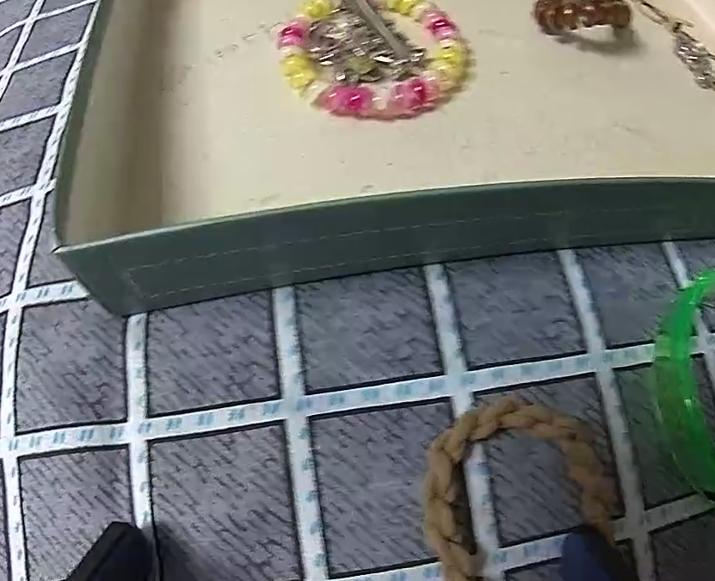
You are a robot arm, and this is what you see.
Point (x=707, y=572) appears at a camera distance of 101 millimetres.
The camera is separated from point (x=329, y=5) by 179 millimetres.
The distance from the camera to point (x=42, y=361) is 124 millimetres.
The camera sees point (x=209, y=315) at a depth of 131 millimetres.
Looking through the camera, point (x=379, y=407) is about 121 millimetres away.
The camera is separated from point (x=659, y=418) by 120 millimetres.
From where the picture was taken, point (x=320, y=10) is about 178 millimetres away.
